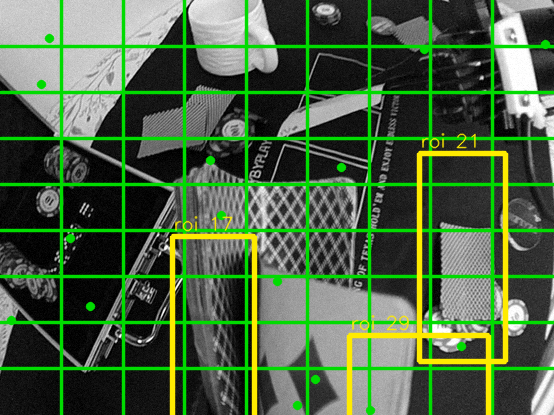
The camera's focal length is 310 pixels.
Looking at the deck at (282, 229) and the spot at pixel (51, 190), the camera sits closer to the deck at (282, 229).
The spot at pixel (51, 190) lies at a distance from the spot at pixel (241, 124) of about 9.8 inches.
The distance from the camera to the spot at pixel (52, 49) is 13.1 inches.
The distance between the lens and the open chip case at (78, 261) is 11.5 inches.
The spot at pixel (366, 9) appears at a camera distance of 16.4 inches.
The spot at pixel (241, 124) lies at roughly 12.2 inches from the camera.
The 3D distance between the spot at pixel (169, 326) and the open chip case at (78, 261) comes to 5.0 inches.
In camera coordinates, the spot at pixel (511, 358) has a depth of 9.2 inches.
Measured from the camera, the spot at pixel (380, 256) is 11.2 inches away.
